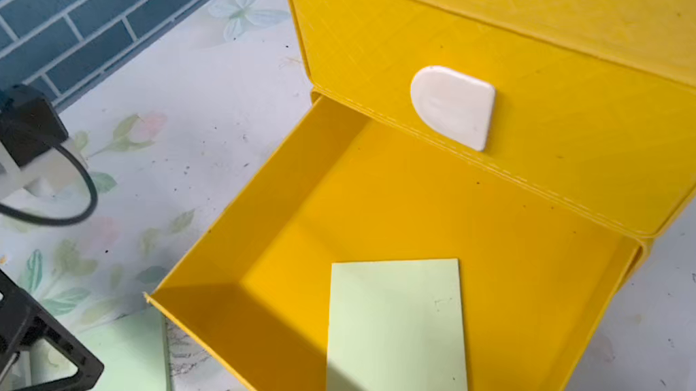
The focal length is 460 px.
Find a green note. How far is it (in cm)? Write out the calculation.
Pixel: (394, 302)
Opposite edges: (328, 331), (462, 331)
Span in pixels = 462 - 328 = 134 px
Real span ≈ 7.6 cm
Distance = focal length · real span / span in pixels = 460 · 7.6 / 134 = 26.1 cm
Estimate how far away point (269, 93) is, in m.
0.50
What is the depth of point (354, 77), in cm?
23.3
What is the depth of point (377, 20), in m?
0.20
